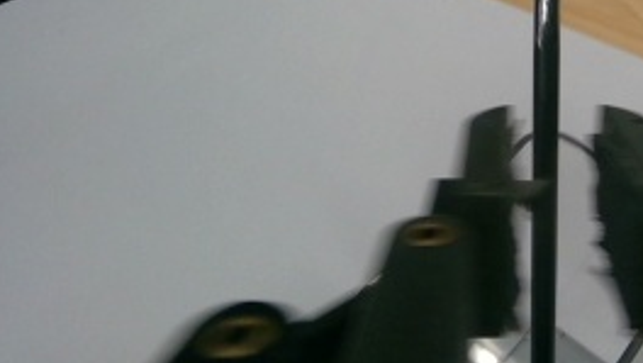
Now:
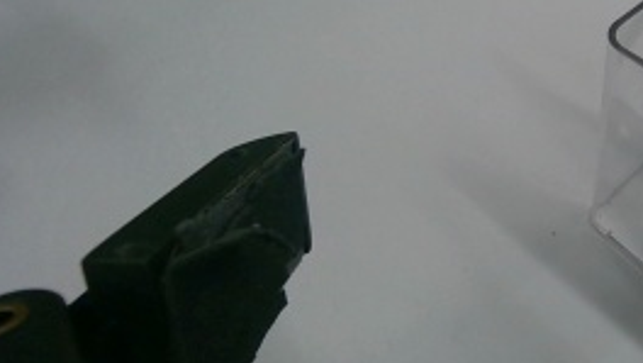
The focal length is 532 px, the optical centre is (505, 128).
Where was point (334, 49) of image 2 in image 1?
[136, 224]
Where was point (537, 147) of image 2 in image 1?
hidden
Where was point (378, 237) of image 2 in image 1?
out of view
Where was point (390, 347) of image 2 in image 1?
out of view
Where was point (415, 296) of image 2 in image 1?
out of view
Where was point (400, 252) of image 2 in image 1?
out of view
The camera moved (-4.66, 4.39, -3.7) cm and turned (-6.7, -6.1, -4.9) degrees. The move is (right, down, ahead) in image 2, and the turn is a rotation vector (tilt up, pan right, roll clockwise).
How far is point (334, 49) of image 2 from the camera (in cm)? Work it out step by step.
Same point in image 1: (136, 224)
Lens distortion: small
With the camera's turn undone = (136, 224) rotated by (6.7, 6.1, 4.9) degrees = (214, 130)
Disparity in x = 214 - 334 = -120 px
Pixels from centre = 214 - 505 = -291 px
Depth = (focal length · move right - pixels from centre · move ahead) / disparity = (532 · (-4.66) - (-291) · (-3.7)) / (-120) = (-2479.12 - 1076.7) / (-120) = -3555.82 / (-120) = 29.6 cm
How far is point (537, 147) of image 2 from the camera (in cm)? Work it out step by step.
Same point in image 1: hidden, so can't triangulate
Depth by eye ≈ 24.1 cm
